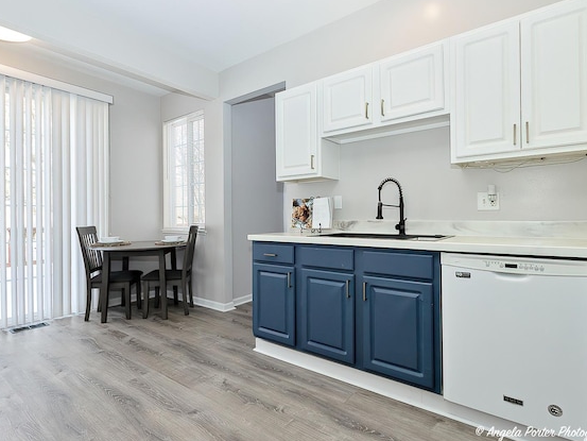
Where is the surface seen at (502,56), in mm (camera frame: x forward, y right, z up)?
(1902, 1172, 917)

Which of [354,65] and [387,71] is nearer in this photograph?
[387,71]

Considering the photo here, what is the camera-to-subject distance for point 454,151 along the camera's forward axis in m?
2.08

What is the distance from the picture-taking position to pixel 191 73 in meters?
3.66

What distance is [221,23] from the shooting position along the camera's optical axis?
2977mm

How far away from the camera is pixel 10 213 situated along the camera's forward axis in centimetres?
330

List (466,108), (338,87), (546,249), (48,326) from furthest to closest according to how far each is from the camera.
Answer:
1. (48,326)
2. (338,87)
3. (466,108)
4. (546,249)

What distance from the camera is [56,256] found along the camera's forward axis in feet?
12.0

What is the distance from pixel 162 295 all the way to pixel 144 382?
1.49 metres

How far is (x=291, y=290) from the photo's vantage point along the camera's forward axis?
2498 millimetres

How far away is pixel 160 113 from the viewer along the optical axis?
4782 mm

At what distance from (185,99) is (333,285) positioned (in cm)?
341

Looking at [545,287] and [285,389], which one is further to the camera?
[285,389]

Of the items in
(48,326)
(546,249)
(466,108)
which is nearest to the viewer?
(546,249)

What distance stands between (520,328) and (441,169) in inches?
46.6

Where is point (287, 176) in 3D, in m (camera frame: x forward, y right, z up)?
(2.93, -0.06, 0.38)

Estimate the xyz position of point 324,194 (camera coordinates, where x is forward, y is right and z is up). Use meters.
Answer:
(3.03, 0.28, 0.23)

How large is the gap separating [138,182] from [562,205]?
4.48m

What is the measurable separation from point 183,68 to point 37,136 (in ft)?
5.51

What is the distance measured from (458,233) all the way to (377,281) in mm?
718

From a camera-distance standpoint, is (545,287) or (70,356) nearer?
(545,287)

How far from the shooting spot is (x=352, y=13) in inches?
110

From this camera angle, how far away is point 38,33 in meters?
2.47
